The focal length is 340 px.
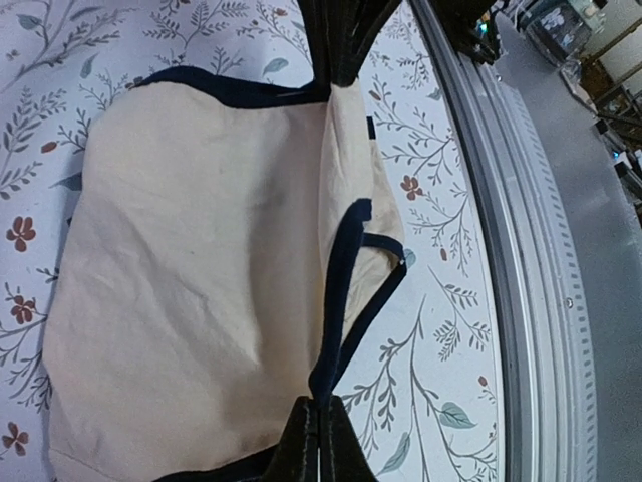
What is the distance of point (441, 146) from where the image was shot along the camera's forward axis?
0.836 ft

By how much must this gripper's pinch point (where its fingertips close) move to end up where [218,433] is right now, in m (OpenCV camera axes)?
(-0.037, 0.021, 0.015)

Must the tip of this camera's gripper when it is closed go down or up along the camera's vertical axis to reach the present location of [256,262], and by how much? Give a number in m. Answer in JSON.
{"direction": "up", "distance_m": 0.041}

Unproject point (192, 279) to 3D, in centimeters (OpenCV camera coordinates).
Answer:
(-4.9, 1.7, 12.6)

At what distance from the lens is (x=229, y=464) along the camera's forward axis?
0.106 m

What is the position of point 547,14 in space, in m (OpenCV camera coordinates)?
(0.468, -0.453, 0.488)

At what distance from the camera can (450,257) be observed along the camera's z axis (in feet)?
0.703

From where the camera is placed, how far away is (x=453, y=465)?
0.161 meters

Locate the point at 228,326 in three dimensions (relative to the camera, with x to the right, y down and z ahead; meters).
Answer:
(-0.034, 0.034, 0.122)

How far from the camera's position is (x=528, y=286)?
0.799 ft

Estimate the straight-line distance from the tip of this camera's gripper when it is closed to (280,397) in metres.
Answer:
0.026

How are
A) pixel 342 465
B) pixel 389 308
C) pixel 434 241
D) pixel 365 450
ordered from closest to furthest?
pixel 342 465
pixel 365 450
pixel 389 308
pixel 434 241

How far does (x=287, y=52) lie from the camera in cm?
22.5

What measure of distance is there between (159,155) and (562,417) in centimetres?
34.4

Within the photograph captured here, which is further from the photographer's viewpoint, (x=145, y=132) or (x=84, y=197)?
(x=145, y=132)

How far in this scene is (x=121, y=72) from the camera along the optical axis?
0.167 m

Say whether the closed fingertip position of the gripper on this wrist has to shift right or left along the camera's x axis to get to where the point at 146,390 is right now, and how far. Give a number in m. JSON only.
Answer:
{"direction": "left", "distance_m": 0.065}

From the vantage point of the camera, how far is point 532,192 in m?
0.292

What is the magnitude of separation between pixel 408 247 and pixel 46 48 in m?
0.270

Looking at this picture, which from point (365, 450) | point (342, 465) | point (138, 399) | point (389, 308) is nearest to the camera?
point (342, 465)

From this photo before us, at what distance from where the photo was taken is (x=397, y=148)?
231 mm

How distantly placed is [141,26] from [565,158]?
0.496 m

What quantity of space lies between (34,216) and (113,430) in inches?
4.06

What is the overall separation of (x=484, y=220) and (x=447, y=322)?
0.340 feet

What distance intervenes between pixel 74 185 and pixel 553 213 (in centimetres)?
39.6

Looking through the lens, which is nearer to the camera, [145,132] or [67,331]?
[67,331]
